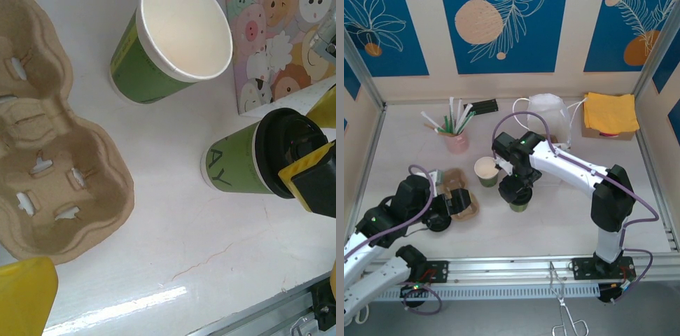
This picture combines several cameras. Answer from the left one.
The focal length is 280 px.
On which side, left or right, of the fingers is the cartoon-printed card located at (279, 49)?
right

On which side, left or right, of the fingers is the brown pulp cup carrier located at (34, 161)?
left

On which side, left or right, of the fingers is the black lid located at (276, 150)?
right

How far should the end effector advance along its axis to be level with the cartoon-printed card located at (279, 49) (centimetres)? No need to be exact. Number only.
29

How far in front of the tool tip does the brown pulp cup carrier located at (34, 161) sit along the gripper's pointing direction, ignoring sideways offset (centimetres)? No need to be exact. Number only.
14

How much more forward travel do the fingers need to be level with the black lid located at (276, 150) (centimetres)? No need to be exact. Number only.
16

